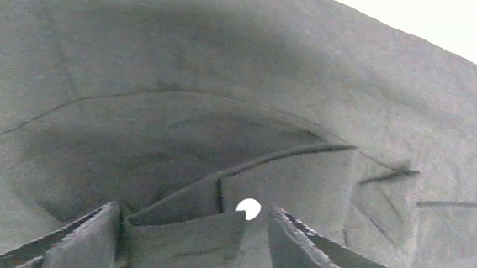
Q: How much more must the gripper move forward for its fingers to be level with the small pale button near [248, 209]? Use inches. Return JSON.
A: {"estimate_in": 0.5}
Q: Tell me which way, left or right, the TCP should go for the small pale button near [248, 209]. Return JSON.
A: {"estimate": "right"}
